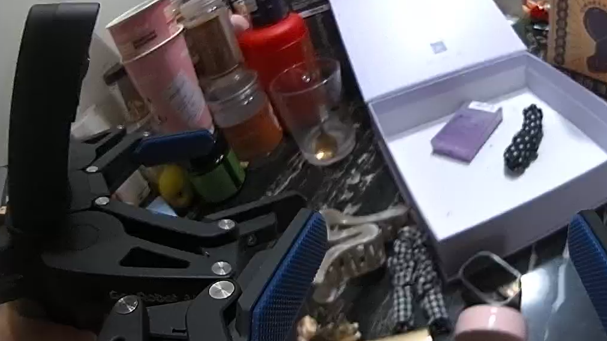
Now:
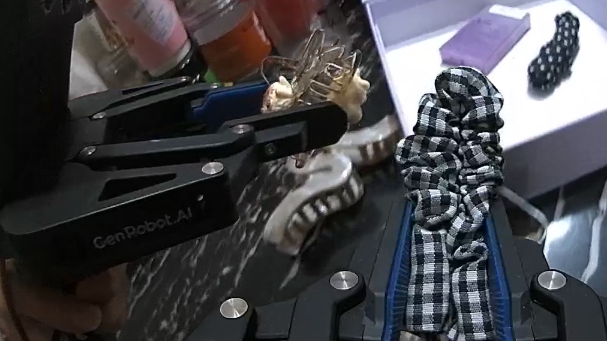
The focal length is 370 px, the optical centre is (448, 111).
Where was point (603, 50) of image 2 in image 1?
[563, 135]
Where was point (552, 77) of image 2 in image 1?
[523, 160]
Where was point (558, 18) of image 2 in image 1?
[525, 111]
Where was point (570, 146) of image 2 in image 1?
[537, 213]
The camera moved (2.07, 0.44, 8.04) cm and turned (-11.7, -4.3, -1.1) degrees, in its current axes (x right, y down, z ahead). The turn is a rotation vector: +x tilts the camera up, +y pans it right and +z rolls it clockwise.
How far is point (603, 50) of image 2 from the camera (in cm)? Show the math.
Match in image 1: (563, 135)
Lens distortion: too large to triangulate
Estimated depth ~ 32.2 cm
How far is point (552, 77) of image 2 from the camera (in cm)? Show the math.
Match in image 1: (523, 160)
Lens distortion: small
Without the rotation = (523, 160) rotated by (11.7, 4.3, 1.1) degrees = (552, 86)
Shift in y = 86 - 77 = 9 px, too small to triangulate
Estimated depth ~ 28.9 cm
